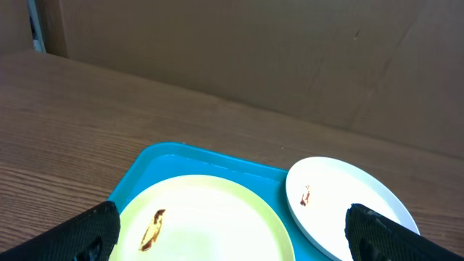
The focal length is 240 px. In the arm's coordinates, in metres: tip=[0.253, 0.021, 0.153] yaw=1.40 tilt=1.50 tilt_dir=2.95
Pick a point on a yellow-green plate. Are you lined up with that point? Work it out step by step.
Yellow-green plate: pixel (210, 217)
Spot straight below the gripper: below the image
Offset right in the image ≈ 0.015 m
Offset up in the image ≈ 0.129 m
Image right, in the arm's axes = (cos(yaw), sin(yaw)) = (cos(1.40), sin(1.40)) = (0.170, 0.985)
Image up, in the arm's axes = (-sin(yaw), cos(yaw)) = (-0.985, 0.170)
Move = offset right * image right + offset up * image up = 0.015 * (0.170, 0.985) + 0.129 * (-0.985, 0.170) = (-0.125, 0.037) m
New position = tip + move = (0.253, 0.021) + (-0.125, 0.037) = (0.128, 0.058) m
Distance to move = sqrt((-0.125)^2 + 0.037^2) = 0.130 m
Lined up (within 0.02 m)? 0.130 >= 0.02, so no
